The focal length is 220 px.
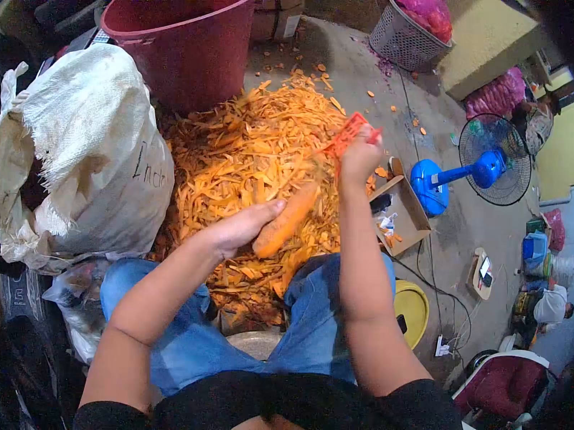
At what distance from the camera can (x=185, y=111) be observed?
2.327ft

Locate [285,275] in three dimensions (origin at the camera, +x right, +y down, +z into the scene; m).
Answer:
(-0.003, 0.191, 0.682)

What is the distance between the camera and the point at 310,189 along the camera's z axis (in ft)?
0.968

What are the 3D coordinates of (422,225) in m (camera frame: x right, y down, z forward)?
(0.579, 0.041, 0.809)

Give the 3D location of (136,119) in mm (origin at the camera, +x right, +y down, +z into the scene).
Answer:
(-241, -160, 274)

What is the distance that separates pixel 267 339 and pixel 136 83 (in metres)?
0.612

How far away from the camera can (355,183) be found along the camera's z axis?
31.2cm

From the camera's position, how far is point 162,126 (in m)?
0.737

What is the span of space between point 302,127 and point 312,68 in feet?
1.739

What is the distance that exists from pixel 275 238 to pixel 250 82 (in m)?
0.855

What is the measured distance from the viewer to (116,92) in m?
0.206

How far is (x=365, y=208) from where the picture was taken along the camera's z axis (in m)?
0.316

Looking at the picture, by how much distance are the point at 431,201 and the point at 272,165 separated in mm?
843

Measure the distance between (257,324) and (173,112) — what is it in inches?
35.19

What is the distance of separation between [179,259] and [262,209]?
0.124 m

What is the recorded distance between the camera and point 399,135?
100.9cm

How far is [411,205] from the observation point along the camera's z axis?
80.6 cm

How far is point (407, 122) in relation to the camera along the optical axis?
1033mm
